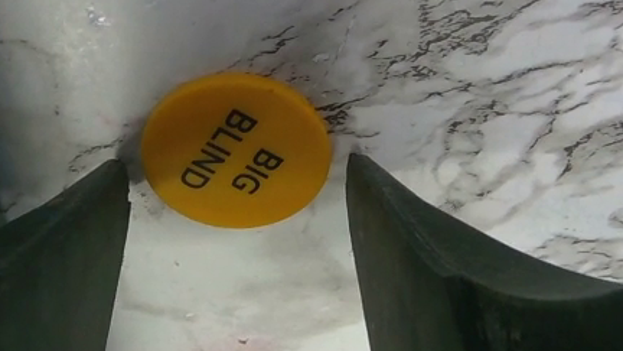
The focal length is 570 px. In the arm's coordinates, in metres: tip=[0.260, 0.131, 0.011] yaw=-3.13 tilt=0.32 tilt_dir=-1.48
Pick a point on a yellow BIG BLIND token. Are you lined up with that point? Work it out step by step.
Yellow BIG BLIND token: at (235, 146)
Where the gripper would land: (238, 170)
Gap right in the image ~ 0.000 m
Gap up in the image ~ 0.010 m
Image right, in the arm's axes = (cos(yaw), sin(yaw)) = (cos(-3.13), sin(-3.13)) = (-1.000, -0.012)
Image up, in the arm's axes = (-sin(yaw), cos(yaw)) = (0.012, -1.000)
Move = gap right * image right + gap up * image up = 0.000 * (-1.000, -0.012) + 0.010 * (0.012, -1.000) = (0.000, -0.010) m
Target = tip + move = (0.260, 0.131) + (0.000, -0.010) = (0.260, 0.121) m
Distance to move = sqrt(0.000**2 + (-0.010)**2) = 0.010 m
Lined up (within 0.02 m)? 0.010 < 0.02, so yes
